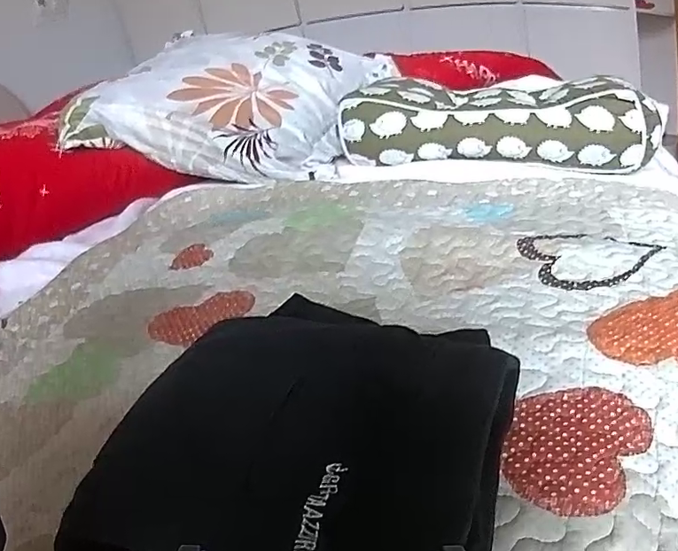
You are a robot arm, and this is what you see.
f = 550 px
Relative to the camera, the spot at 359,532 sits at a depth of 18.8 centimeters.
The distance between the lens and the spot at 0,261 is 74.3 centimeters.
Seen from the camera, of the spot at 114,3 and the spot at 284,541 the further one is the spot at 114,3.
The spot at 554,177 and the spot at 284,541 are 54.3 centimeters apart.
